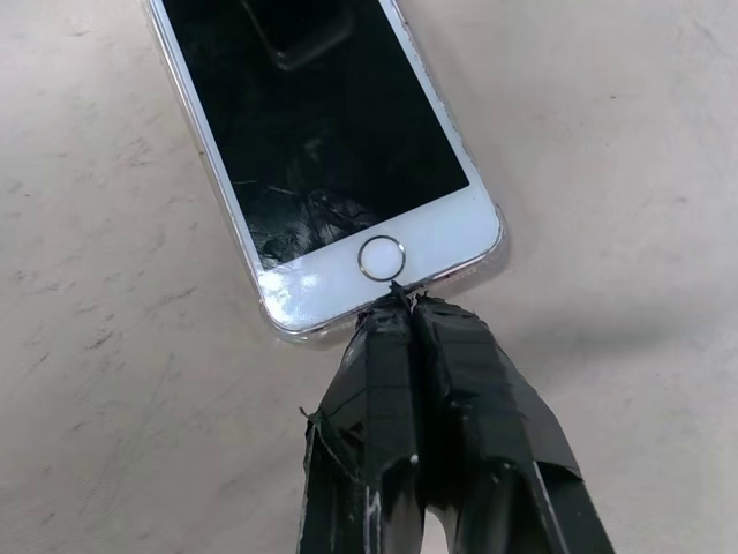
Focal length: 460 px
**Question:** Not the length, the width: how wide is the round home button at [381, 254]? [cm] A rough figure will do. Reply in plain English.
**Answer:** Something like 1 centimeter.

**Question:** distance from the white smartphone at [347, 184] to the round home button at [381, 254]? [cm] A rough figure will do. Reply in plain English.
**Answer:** 2 centimeters or so.

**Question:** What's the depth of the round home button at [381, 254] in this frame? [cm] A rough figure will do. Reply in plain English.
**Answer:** It's 10 centimeters away.

